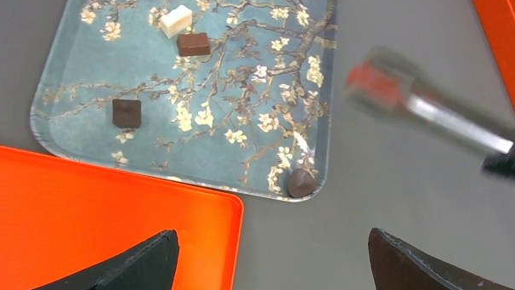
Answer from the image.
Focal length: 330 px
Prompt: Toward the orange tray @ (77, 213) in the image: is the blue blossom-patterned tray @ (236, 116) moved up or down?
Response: down

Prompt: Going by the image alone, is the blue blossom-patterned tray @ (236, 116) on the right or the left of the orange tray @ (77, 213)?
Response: right

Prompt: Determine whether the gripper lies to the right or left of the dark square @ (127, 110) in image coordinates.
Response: right

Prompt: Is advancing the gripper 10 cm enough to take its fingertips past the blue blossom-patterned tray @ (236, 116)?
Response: no

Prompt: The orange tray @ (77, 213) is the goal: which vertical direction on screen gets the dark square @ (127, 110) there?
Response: down

